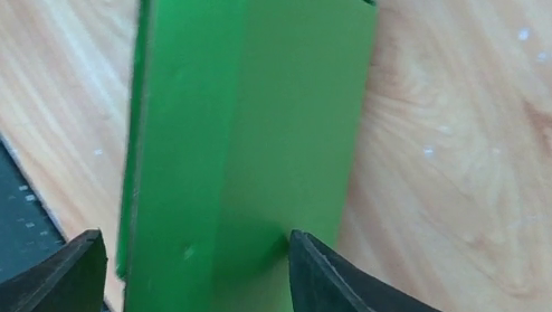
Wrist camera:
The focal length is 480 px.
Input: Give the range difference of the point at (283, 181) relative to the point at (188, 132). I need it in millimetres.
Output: The point at (283, 181) is farther by 39 mm.
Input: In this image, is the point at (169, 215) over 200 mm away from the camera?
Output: No.
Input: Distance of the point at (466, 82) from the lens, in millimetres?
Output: Close to 203 mm.
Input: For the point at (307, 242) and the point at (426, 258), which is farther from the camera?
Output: It would be the point at (426, 258).
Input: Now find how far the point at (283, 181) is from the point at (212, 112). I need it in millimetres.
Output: The distance is about 42 mm.
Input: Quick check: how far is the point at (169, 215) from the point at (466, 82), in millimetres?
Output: I'd say 145 mm.
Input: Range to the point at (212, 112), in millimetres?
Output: Roughly 107 mm from the viewpoint.
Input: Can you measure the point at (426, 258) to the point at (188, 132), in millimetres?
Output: Approximately 145 mm.
